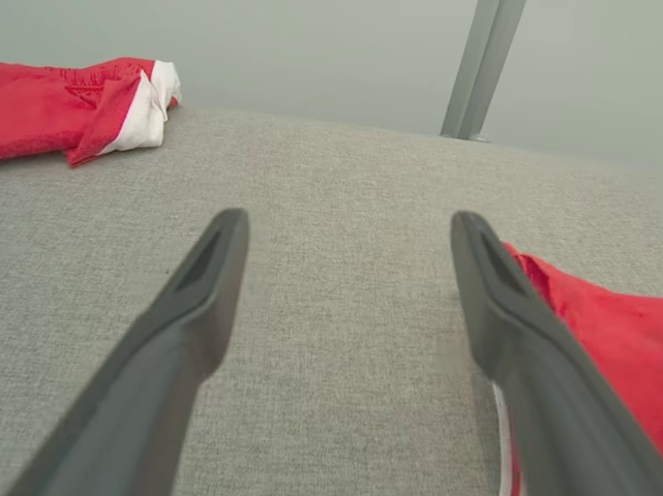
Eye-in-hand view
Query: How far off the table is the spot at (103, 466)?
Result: It's 5.2 inches up.
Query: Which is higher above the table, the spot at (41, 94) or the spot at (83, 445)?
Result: The spot at (83, 445) is higher.
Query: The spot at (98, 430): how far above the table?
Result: Its height is 5.2 inches.
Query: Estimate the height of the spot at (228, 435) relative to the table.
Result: It's 0.0 inches up.
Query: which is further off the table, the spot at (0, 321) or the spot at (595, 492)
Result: It's the spot at (595, 492).
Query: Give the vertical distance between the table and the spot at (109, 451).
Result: It's 5.2 inches up.
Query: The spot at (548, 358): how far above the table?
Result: Its height is 5.6 inches.
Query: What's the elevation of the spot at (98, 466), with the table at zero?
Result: Its height is 5.2 inches.
